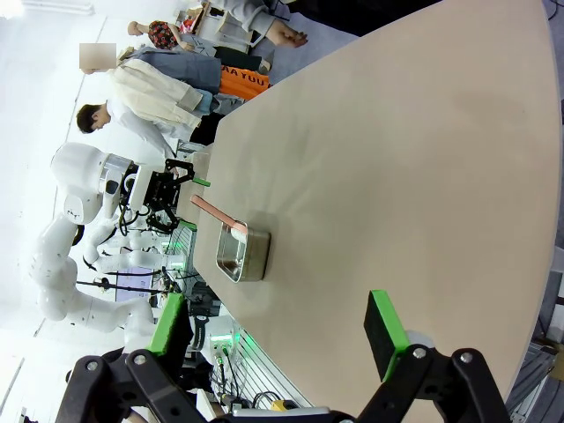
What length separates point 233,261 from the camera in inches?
30.74

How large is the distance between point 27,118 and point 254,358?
544.4cm

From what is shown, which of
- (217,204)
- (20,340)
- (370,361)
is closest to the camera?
(370,361)

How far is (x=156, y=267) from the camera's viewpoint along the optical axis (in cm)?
211.4

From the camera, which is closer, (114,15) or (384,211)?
(384,211)

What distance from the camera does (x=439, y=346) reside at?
0.278 m

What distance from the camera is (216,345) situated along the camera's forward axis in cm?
105.4

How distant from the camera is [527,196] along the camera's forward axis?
0.736 feet

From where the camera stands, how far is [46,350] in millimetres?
3552

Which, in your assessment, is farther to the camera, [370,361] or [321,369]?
[321,369]

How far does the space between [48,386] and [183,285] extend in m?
3.046

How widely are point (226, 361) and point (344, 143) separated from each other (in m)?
0.903

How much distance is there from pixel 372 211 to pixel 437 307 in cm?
15.7

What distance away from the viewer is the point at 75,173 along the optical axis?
0.535 meters

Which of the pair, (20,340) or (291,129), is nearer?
(291,129)

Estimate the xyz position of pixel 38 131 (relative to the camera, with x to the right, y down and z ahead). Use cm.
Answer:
(-401.3, -140.5, 398.9)

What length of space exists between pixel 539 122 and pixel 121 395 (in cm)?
34.9

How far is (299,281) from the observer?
533mm

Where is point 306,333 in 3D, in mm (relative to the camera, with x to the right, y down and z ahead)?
(36, 185, 487)

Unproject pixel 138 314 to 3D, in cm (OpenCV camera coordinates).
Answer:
(-48.6, 32.4, 96.4)

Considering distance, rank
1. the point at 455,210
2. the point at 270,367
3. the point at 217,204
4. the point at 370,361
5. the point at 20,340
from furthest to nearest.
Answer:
the point at 20,340 > the point at 217,204 > the point at 270,367 > the point at 370,361 > the point at 455,210

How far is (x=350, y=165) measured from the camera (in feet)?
1.512

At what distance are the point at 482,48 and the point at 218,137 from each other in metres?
1.034
